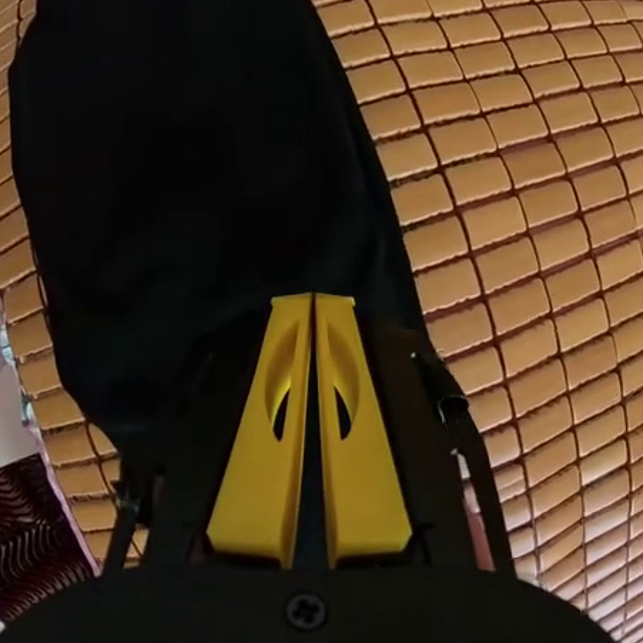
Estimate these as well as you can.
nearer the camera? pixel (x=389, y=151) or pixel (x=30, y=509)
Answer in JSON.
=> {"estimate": "pixel (x=389, y=151)"}
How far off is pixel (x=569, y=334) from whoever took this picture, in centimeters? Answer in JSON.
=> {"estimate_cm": 20.5}
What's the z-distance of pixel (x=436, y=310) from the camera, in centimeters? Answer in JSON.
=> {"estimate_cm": 20.3}
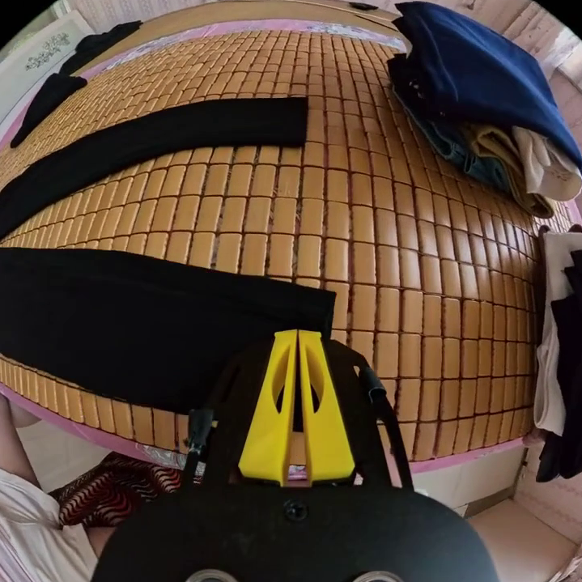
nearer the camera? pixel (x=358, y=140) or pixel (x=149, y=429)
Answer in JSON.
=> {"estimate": "pixel (x=149, y=429)"}
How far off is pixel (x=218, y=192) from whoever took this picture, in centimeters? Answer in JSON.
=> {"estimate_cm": 20.7}
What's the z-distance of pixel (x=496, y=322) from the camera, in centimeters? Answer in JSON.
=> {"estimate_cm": 18.2}
